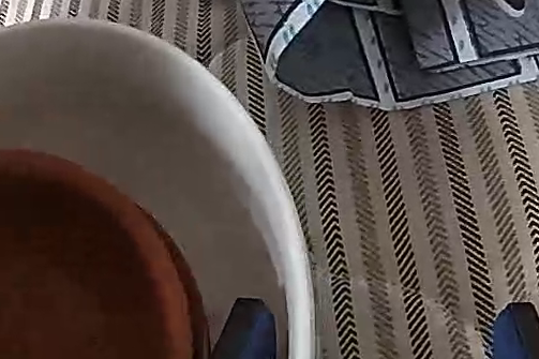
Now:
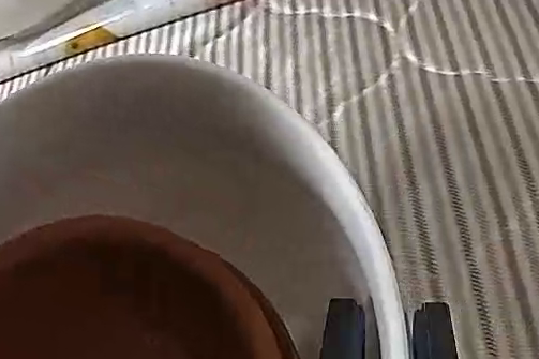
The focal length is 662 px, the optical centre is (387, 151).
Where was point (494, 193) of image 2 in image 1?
hidden
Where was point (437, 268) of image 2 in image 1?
out of view
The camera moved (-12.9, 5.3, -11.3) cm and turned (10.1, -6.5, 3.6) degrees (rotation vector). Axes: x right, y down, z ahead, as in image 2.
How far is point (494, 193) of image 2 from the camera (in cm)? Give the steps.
In image 1: hidden, so can't triangulate
Estimated depth: about 27.2 cm
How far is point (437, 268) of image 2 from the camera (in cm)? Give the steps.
In image 1: out of view, so can't triangulate
Estimated depth: about 25.7 cm
